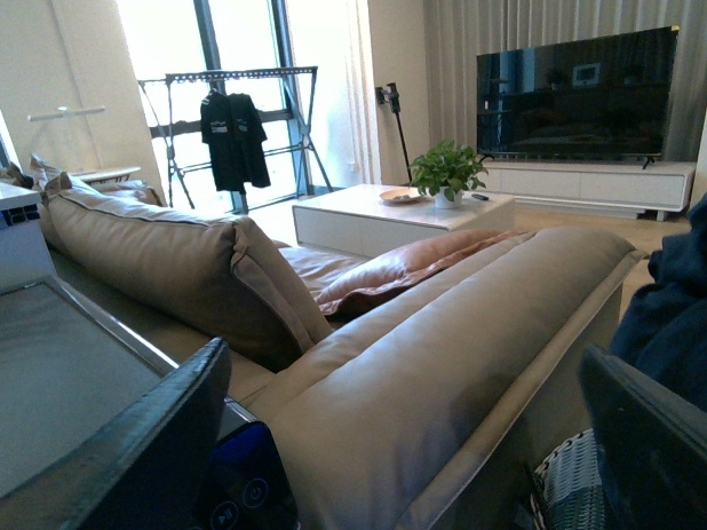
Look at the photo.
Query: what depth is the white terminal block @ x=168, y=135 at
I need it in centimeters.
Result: No white terminal block visible
Query: From this vantage point, how far off is the surface at x=36, y=361 in centimeters?
Result: 43.7 cm
Query: Depth reading at the surface at x=498, y=361 in centimeters?
Result: 61.6 cm
